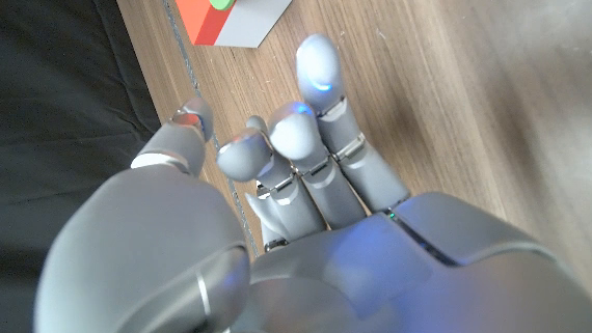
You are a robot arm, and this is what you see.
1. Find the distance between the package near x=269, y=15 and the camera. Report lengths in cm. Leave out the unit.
23.3
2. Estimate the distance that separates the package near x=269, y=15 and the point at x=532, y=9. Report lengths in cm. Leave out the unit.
19.3
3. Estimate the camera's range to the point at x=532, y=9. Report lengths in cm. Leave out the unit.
12.9
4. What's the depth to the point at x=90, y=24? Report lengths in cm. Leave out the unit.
55.4
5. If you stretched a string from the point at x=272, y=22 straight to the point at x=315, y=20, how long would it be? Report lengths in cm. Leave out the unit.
5.3
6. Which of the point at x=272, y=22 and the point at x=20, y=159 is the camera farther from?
point at x=20, y=159
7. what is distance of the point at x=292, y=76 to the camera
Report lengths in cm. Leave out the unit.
25.2
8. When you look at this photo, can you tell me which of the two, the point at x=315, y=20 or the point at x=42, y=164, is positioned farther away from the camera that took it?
point at x=42, y=164
